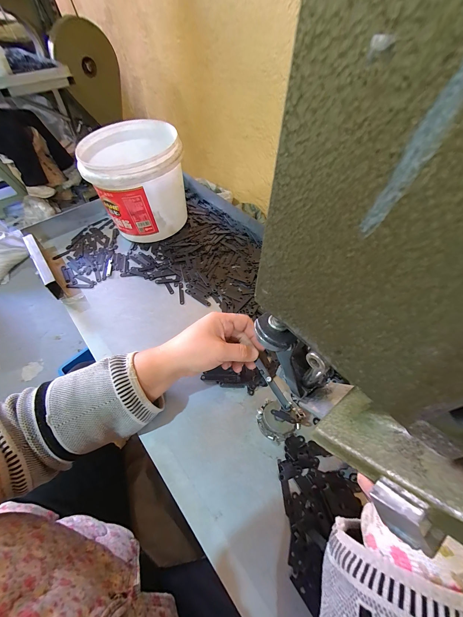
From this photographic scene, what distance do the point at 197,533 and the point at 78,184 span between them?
2.47 meters

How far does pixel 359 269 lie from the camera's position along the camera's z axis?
0.238ft

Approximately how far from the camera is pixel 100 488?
458 mm

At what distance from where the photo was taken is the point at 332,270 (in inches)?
3.13

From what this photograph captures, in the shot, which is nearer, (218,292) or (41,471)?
(41,471)

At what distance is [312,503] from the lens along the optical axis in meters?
0.25

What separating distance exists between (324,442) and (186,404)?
215 mm

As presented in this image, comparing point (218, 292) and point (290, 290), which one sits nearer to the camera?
point (290, 290)

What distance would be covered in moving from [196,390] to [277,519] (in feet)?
0.56

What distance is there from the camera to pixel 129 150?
1.733 ft

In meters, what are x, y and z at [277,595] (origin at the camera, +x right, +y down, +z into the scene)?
(0.043, 0.274, 0.210)

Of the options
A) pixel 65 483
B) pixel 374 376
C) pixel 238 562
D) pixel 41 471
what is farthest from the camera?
pixel 65 483

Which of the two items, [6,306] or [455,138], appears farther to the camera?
[6,306]

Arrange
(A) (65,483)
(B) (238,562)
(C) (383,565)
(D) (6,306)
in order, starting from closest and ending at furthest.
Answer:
(C) (383,565)
(B) (238,562)
(A) (65,483)
(D) (6,306)

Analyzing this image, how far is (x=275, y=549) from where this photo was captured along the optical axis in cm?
22.9

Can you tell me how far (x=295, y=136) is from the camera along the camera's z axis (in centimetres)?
6.7

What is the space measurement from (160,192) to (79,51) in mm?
1744

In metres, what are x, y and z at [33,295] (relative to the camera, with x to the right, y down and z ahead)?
(-1.257, -0.069, 1.457)

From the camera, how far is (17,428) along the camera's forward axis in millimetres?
239

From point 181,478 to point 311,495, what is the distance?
0.483 feet

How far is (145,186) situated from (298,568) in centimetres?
55.2

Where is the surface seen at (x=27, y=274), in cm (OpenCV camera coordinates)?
(-135.0, -20.8, 152.1)

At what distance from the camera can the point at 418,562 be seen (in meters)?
0.14
